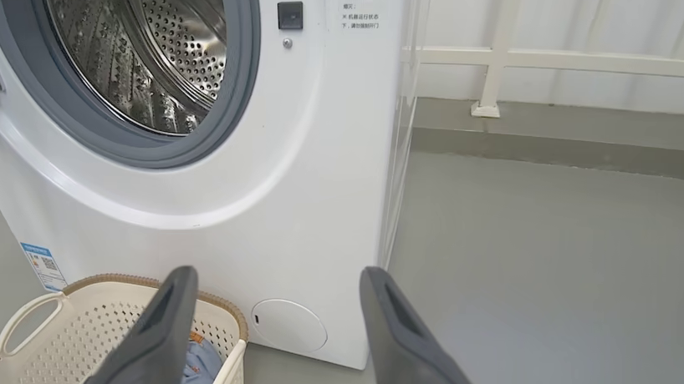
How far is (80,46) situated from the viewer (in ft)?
1.598

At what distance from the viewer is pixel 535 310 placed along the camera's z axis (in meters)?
0.677

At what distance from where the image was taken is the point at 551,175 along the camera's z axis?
1053 millimetres

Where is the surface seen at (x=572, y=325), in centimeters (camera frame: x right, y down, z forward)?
(32.9, 19.4, 65.7)

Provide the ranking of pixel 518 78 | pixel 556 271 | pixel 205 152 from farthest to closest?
pixel 518 78
pixel 556 271
pixel 205 152

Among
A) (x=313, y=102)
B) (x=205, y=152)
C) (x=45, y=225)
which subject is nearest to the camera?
(x=313, y=102)

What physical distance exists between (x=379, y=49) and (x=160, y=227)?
0.330 m

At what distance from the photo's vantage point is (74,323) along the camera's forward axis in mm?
495

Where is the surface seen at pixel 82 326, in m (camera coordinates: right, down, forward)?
(-0.349, 0.183, 0.504)

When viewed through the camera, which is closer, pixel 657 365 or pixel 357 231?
pixel 357 231

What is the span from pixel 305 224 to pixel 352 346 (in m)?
0.183

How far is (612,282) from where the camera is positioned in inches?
29.11

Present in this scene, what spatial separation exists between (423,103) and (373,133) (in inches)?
36.17

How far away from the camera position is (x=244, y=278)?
19.49 inches

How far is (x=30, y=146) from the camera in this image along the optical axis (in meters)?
0.476

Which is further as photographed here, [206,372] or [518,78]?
[518,78]

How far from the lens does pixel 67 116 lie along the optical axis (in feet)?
1.463

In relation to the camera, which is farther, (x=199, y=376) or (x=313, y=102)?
(x=199, y=376)

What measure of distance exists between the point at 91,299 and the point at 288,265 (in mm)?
287

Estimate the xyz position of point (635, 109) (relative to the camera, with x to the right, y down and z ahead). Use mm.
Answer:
(742, -209, 1204)

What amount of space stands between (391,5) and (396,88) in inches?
2.43

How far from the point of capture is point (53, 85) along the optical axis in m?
0.442

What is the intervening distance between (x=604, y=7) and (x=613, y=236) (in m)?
0.531
